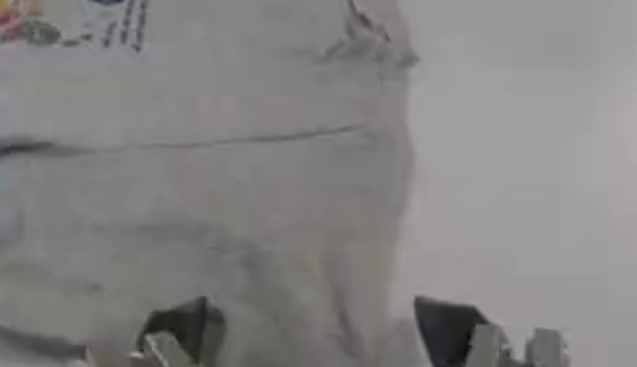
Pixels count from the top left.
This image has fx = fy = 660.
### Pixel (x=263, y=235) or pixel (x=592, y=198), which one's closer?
Pixel (x=263, y=235) is closer to the camera.

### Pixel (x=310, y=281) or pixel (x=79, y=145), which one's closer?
Pixel (x=310, y=281) is nearer.

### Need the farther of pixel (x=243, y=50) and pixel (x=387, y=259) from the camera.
Pixel (x=243, y=50), by depth.

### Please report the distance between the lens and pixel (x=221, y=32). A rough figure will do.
Close to 42 centimetres.

